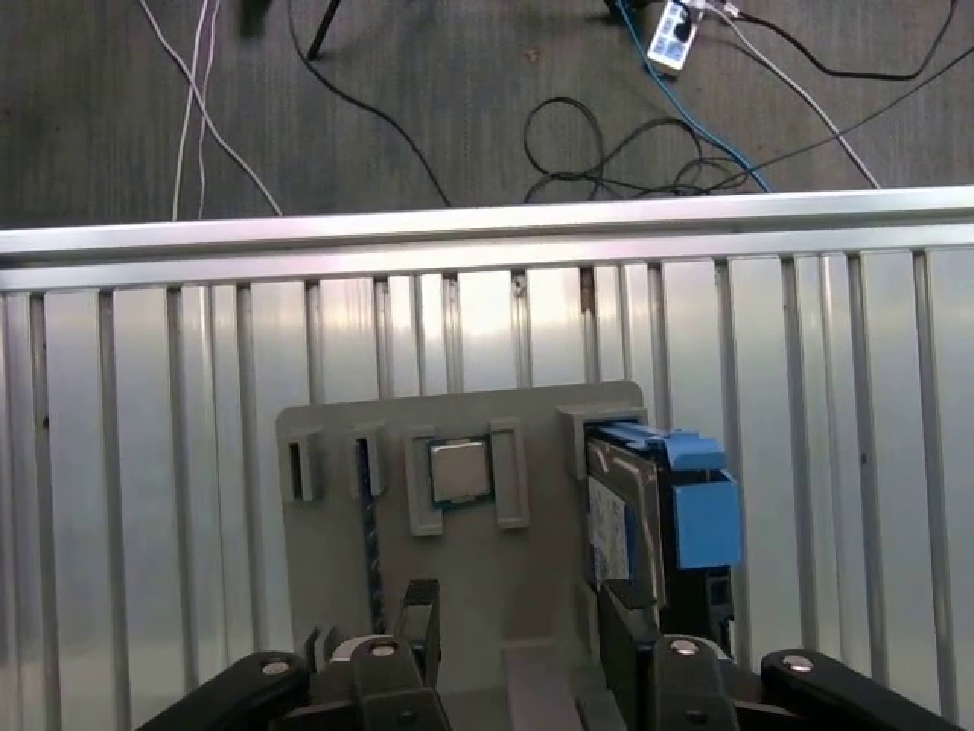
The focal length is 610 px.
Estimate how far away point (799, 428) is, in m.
0.356
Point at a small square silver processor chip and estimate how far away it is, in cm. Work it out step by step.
Pixel: (458, 460)
Edge pixels: (457, 441), (462, 500)
Apparent size = sqrt((462 - 457)^2 + (500 - 441)^2) = 59 px
Real size: about 3.3 cm
Depth = focal length * real size / apparent size = 610 * 3.3 / 59 = 34.1 cm
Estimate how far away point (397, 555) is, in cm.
33.8
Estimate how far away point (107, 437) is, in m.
0.349
